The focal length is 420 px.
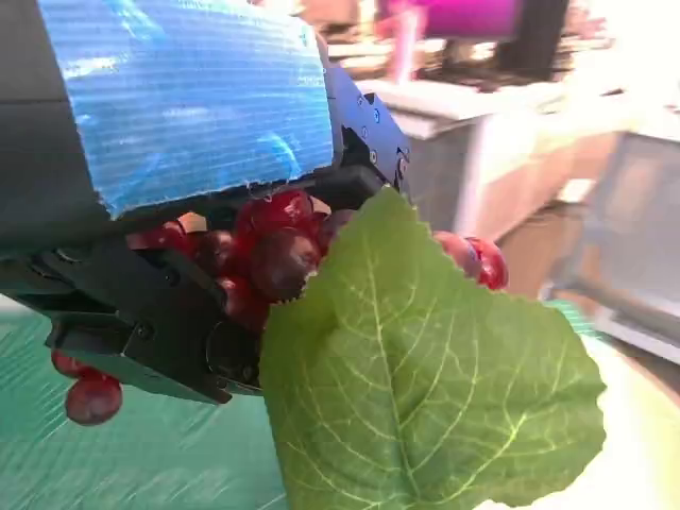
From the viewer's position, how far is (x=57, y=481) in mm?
263

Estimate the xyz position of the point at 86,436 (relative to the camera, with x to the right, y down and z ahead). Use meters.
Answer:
(-0.179, 0.127, 0.294)

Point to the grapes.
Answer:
(271, 256)

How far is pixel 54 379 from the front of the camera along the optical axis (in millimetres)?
336

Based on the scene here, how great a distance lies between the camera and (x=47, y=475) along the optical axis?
267 millimetres

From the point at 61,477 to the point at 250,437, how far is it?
0.121m

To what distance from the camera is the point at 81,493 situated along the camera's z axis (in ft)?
0.844

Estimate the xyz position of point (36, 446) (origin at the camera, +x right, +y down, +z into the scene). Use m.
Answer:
(-0.208, 0.130, 0.284)

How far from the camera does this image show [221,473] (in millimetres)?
276

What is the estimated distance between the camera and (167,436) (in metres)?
0.297

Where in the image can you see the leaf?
(425,384)

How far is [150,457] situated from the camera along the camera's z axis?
282 mm

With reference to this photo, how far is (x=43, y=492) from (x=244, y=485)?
0.124 metres

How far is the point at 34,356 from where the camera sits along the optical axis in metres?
0.358

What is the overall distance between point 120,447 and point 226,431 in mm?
72

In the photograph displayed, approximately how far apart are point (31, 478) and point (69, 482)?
0.025 metres
